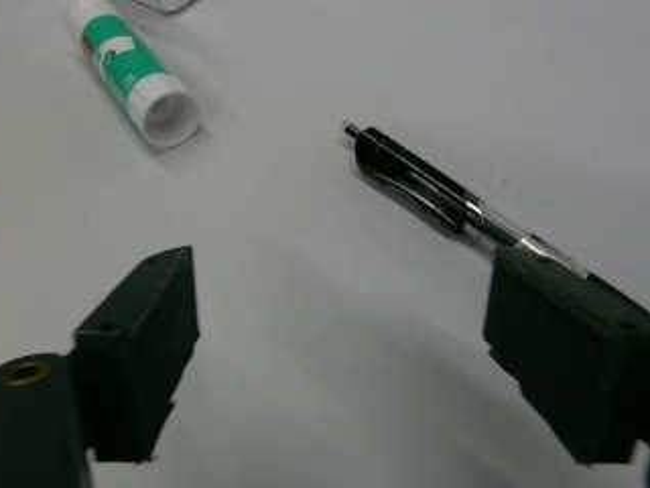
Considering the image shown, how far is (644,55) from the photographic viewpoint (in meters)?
0.188

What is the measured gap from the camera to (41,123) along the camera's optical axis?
19.8 centimetres

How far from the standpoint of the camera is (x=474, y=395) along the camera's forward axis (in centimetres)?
12.3

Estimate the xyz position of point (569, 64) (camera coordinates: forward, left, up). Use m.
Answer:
(0.189, -0.102, 0.075)

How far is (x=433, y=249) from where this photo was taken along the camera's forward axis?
0.484 ft

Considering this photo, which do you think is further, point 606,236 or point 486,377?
point 606,236

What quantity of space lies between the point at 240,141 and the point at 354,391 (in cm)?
10.9

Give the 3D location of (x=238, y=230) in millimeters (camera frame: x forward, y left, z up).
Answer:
(157, 31, 5)

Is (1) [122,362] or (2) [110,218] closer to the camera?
(1) [122,362]

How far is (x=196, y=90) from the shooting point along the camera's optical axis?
0.200 metres

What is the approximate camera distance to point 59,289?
150 millimetres

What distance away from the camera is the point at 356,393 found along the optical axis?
0.125 m

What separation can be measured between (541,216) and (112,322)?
0.137m

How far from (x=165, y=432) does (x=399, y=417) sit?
65 millimetres

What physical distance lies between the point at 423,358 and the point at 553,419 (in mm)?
52

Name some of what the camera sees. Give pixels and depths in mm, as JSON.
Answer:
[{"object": "black pen", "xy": [439, 192], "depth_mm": 149}]

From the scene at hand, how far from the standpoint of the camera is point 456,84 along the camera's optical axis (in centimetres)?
18.8
